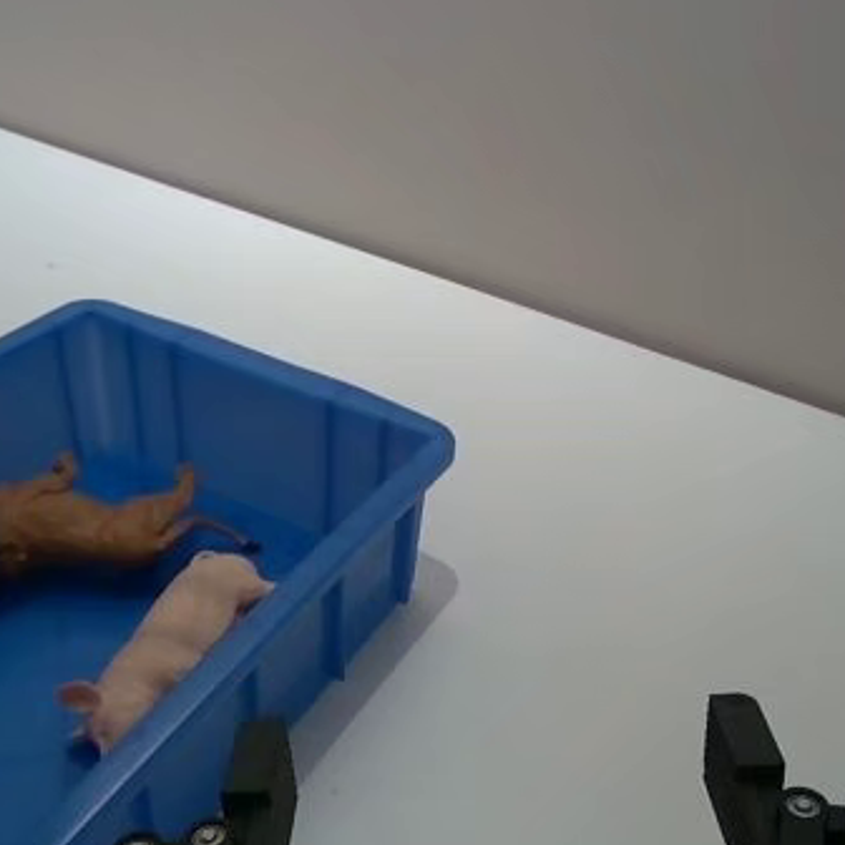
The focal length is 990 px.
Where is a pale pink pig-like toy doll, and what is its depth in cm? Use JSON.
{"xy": [215, 587], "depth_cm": 34.7}
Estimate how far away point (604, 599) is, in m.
0.406
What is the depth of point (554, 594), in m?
0.405
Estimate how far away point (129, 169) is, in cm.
70.7
